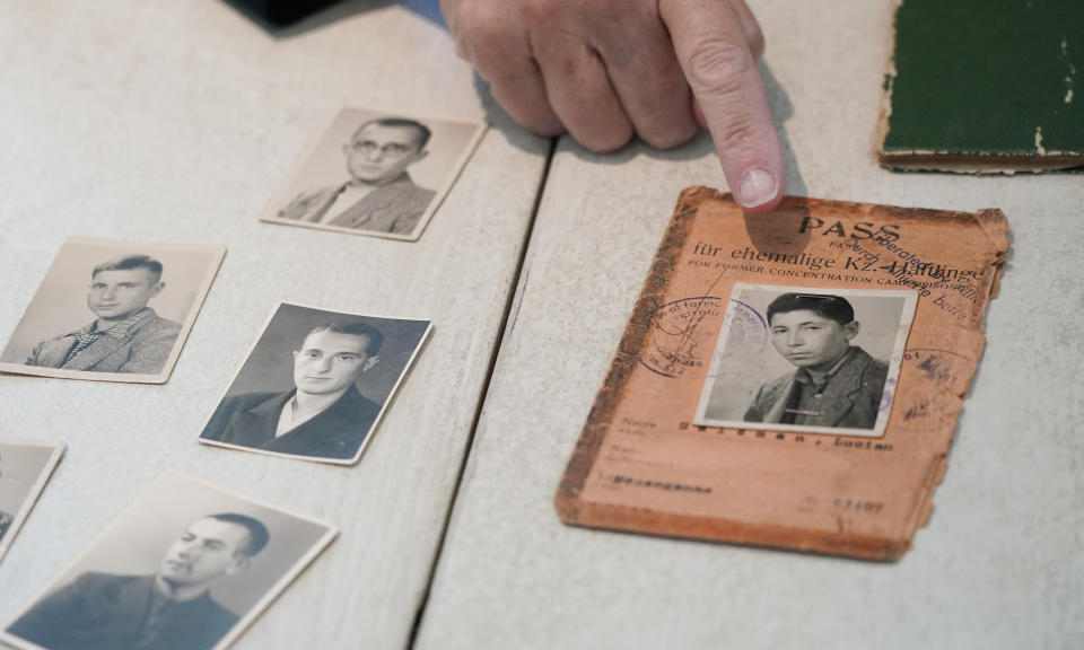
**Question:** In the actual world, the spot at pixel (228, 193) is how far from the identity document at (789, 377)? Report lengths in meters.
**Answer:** 0.205m.

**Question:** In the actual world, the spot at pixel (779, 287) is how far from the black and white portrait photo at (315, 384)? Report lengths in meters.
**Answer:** 0.138m.

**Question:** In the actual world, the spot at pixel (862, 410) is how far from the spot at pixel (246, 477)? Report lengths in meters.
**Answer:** 0.169m.

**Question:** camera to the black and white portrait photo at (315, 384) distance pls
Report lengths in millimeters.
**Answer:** 400mm.

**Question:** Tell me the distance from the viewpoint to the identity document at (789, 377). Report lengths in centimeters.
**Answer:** 38.4cm.

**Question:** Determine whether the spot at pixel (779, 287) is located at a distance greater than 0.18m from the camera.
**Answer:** Yes.

